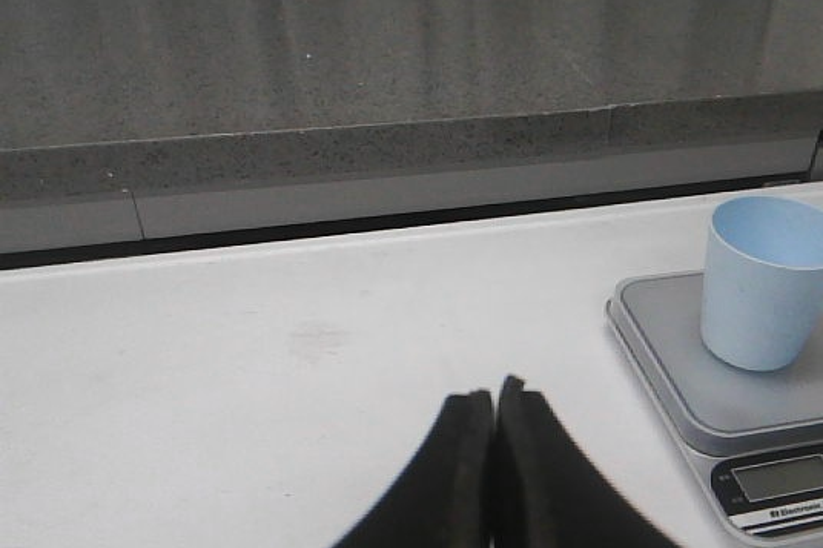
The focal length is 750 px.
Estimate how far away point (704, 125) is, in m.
0.641
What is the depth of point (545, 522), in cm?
7.9
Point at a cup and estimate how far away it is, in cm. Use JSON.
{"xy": [745, 286], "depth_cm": 40.4}
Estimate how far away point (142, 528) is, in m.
0.388
